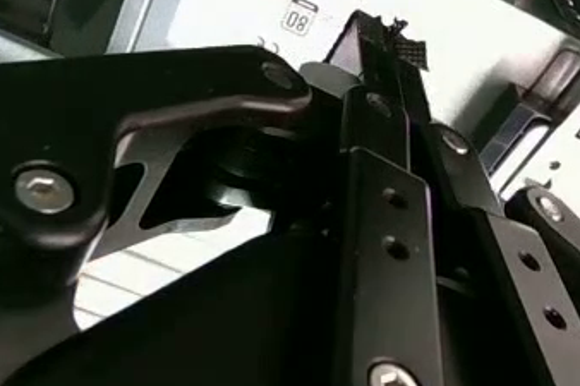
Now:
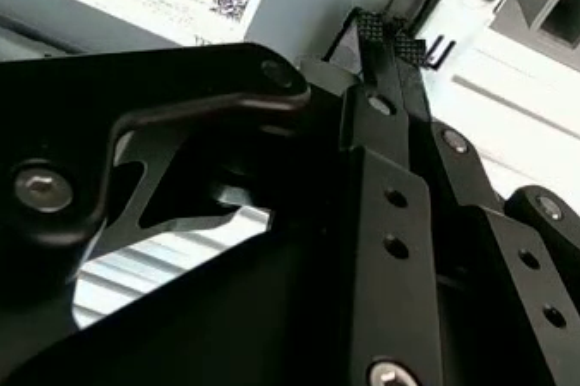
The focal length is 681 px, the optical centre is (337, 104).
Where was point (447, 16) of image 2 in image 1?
out of view
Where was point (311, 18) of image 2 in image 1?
[463, 90]
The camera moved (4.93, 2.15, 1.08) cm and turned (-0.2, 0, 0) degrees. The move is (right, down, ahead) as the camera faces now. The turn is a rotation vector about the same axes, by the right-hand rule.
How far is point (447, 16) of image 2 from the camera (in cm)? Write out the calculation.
Same point in image 1: out of view, so can't triangulate
Estimated depth ≈ 19.2 cm
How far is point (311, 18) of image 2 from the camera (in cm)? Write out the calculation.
Same point in image 1: (463, 90)
Lens distortion: small
Without the rotation = (463, 90) rotated by (0.2, 0, 0) degrees = (463, 88)
Disparity in x = 463 - 311 = 152 px
Pixels from centre = 463 - 337 = 126 px
Depth = (focal length · move right - pixels from centre · move ahead) / disparity = (681 · 4.93 - 126 · 1.08) / 152 = (3357.33 - 136.08) / 152 = 3221.25 / 152 = 21.2 cm
